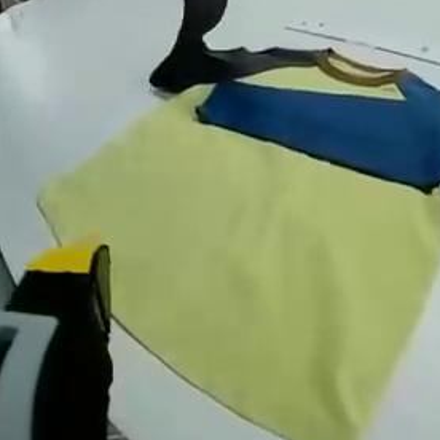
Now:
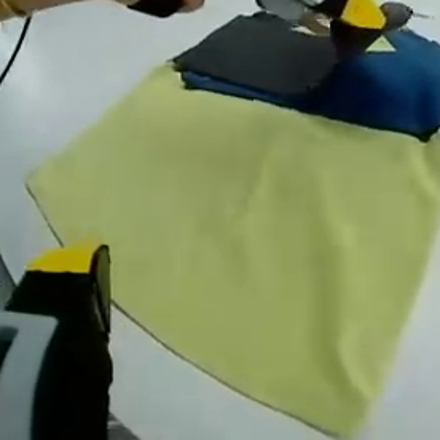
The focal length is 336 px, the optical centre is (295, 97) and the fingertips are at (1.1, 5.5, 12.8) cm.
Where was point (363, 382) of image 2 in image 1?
[357, 413]
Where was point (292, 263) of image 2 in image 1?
[294, 298]
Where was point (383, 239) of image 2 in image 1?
[381, 285]
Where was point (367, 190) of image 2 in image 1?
[369, 237]
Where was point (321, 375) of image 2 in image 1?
[318, 403]
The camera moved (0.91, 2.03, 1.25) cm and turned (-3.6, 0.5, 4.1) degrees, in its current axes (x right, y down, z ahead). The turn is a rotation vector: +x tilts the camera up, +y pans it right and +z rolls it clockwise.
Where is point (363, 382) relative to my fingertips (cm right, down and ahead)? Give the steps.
Same point in image 1: (357, 413)
Lens distortion: too large to triangulate
Estimated depth ≈ 13.2 cm
Right of the camera ≈ 3.7 cm
Down from the camera ≈ 15.6 cm
From the fingertips = (right, down, depth) − fingertips = (3.7, 15.6, 13.2) − (1.1, 5.5, 12.8) = (2.6, 10.1, 0.4) cm
Between the fingers? no
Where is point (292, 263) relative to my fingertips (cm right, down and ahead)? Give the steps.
Same point in image 1: (294, 298)
Lens distortion: too large to triangulate
Estimated depth ≈ 19.6 cm
Right of the camera ≈ -0.2 cm
Down from the camera ≈ 10.6 cm
From the fingertips = (right, down, depth) − fingertips = (-0.2, 10.6, 19.6) − (1.1, 5.5, 12.8) = (-1.3, 5.1, 6.8) cm
Between the fingers? no
